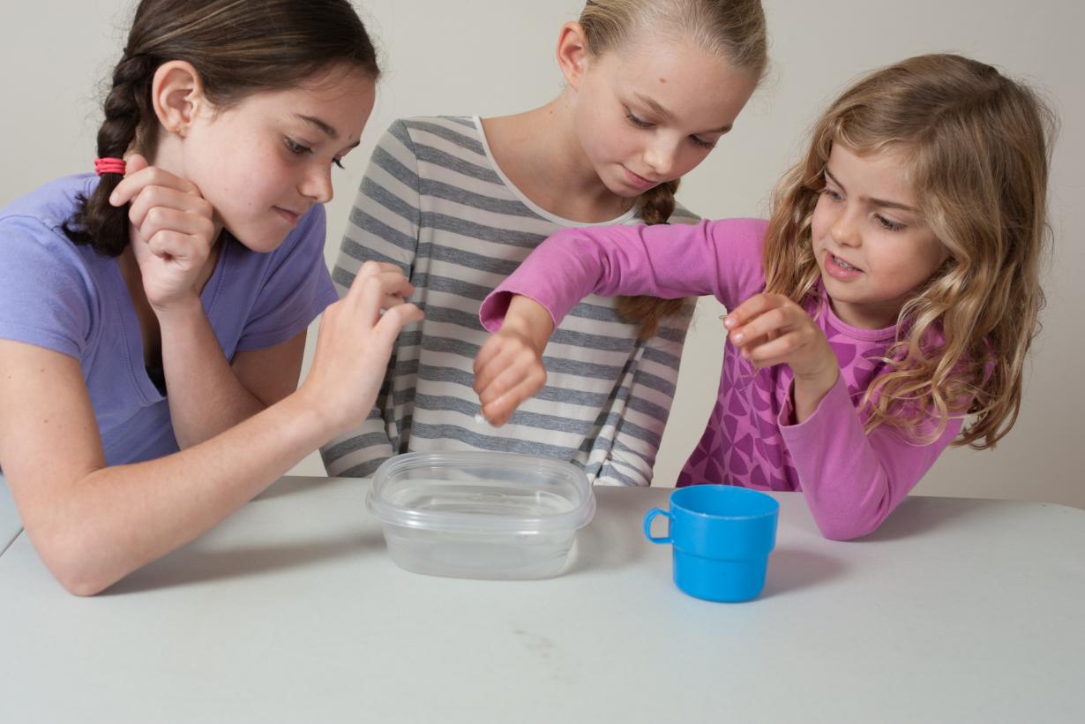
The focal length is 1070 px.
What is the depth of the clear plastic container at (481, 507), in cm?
97.1
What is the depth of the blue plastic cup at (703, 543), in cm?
93.5
